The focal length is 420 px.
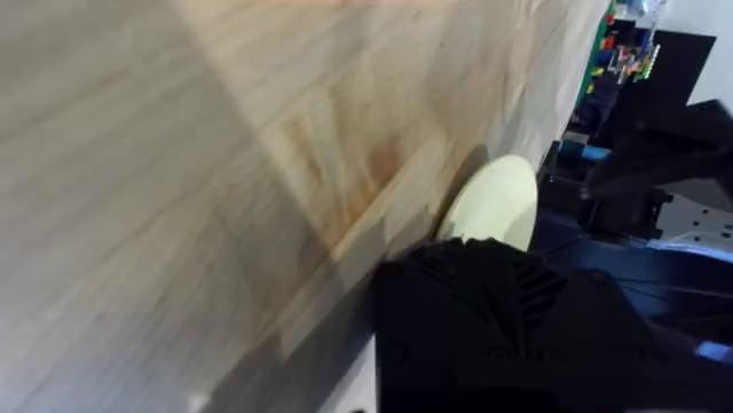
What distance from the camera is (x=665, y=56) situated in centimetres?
193.6

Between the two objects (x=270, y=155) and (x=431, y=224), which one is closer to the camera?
(x=270, y=155)

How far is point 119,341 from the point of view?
6.7cm

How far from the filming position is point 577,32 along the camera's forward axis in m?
0.483

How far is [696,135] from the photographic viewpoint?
0.276 m

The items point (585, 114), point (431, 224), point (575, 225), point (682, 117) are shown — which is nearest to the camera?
point (431, 224)

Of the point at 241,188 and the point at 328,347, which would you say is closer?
the point at 241,188

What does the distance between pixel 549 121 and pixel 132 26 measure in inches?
20.66

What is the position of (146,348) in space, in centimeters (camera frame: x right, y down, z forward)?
(-3.8, 2.4, 7.2)

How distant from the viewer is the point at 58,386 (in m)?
0.060

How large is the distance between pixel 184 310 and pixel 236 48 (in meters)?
0.047

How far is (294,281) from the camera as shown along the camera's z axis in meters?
0.108

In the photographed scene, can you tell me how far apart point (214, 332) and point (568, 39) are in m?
0.465

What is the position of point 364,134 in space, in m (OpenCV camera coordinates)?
(0.000, -0.021, 0.116)

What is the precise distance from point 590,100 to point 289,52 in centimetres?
175.5

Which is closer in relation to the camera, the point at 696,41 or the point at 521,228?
the point at 521,228

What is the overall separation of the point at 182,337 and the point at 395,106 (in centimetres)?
8.6

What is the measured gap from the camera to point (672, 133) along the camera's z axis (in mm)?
283

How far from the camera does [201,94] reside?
6.6 cm

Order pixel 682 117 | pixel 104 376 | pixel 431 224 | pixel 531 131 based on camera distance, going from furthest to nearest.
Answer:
pixel 531 131, pixel 682 117, pixel 431 224, pixel 104 376

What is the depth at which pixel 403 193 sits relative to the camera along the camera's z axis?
0.512ft

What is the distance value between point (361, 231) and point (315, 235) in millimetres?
27

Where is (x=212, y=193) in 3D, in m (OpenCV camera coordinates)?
(-0.027, -0.003, 0.074)
